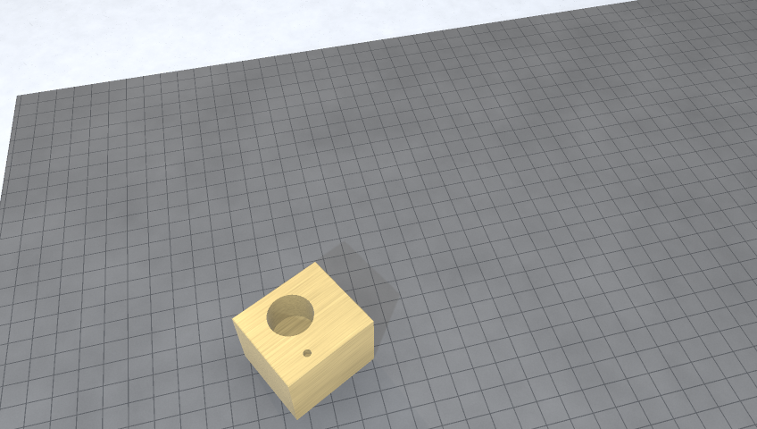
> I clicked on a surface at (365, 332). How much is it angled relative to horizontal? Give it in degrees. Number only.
89
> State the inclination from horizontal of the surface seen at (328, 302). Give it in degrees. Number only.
0
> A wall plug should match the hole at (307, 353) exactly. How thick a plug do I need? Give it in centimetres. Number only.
0.5
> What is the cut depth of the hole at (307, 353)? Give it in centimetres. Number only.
0.6
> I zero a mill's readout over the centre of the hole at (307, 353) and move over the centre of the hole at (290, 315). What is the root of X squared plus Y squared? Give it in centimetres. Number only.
2.8
